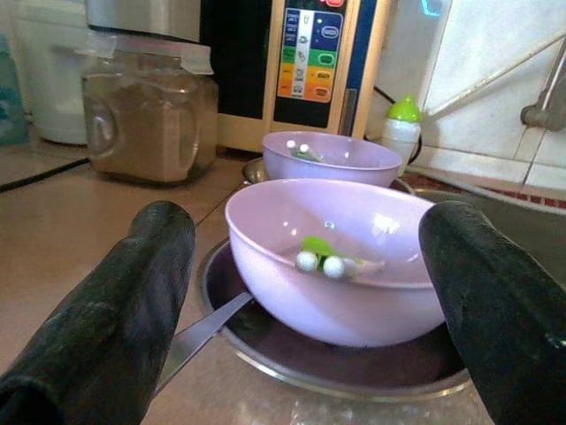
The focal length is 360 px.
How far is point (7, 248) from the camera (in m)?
0.247
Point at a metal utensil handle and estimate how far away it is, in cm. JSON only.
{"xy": [209, 328], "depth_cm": 15.8}
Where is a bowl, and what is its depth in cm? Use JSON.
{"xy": [368, 221], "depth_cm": 24.8}
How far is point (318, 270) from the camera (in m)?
0.130
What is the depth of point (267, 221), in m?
0.228
